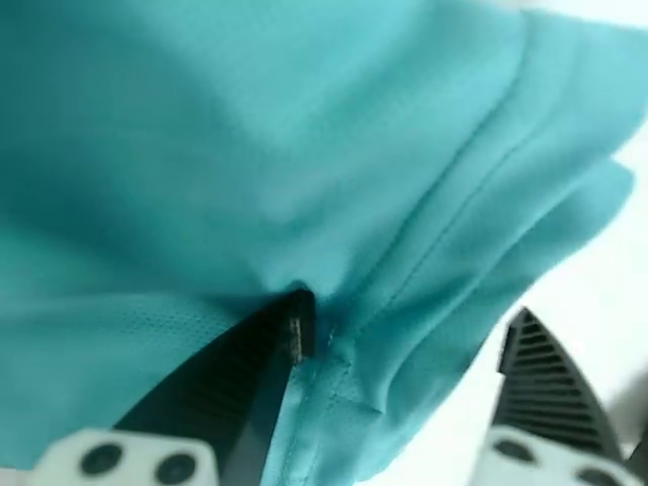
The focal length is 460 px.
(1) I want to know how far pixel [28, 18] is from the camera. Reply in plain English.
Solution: About 7.7 cm.
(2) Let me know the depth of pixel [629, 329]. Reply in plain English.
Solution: It's roughly 10.9 cm from the lens.
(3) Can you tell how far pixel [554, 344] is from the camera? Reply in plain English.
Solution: The camera is 10.2 cm from pixel [554, 344].
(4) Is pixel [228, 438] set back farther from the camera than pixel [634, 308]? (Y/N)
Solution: N
